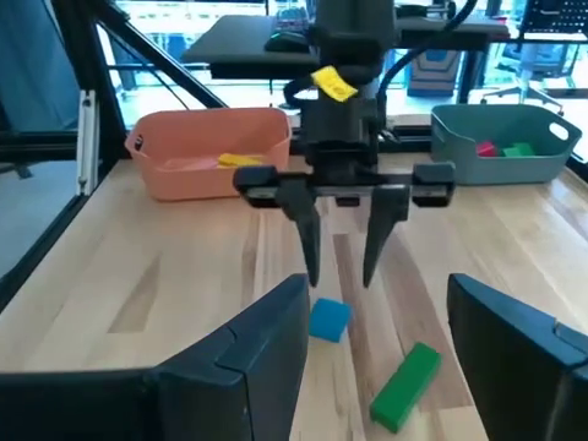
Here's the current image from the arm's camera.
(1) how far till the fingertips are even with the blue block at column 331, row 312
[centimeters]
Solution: 20.9
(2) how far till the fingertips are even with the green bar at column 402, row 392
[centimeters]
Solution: 13.9
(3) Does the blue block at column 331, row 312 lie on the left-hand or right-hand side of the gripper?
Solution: left
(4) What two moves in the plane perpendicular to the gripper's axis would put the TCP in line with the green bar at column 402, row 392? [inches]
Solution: right: 1.2 / down: 6.7
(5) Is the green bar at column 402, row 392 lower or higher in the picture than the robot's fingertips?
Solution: lower
